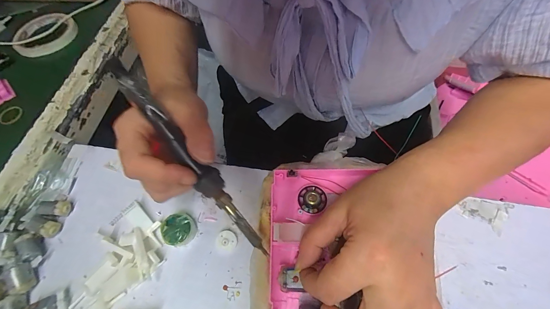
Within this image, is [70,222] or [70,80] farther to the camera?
[70,80]

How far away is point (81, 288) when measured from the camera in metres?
0.258

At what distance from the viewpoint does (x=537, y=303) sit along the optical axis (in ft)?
0.786

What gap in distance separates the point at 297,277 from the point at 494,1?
0.868 feet

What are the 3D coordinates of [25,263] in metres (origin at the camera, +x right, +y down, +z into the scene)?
(-0.253, 0.110, 0.259)

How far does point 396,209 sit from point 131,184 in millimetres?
290

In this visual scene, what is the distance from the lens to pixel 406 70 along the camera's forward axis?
239mm

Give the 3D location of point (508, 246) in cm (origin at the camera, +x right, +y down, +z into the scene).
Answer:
(23.9, 9.4, 26.2)

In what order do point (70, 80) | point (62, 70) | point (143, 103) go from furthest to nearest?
point (62, 70) > point (70, 80) > point (143, 103)

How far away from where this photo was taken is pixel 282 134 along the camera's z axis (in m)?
0.400

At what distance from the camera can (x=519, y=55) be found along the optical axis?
8.35 inches

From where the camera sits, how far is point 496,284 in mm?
248

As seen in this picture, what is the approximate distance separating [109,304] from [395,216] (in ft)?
0.901

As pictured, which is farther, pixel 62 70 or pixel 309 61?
pixel 62 70

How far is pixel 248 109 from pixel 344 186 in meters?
0.202

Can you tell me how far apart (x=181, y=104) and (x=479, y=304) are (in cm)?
33.0

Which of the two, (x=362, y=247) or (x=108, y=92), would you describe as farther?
(x=108, y=92)

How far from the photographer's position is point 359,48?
0.221 m

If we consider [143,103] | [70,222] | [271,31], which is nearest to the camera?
[143,103]

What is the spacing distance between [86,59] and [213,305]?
39.8 cm

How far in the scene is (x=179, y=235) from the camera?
0.265 metres

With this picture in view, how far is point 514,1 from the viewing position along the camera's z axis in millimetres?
188

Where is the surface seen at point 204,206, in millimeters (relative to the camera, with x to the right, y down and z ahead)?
(-81, 60, 294)
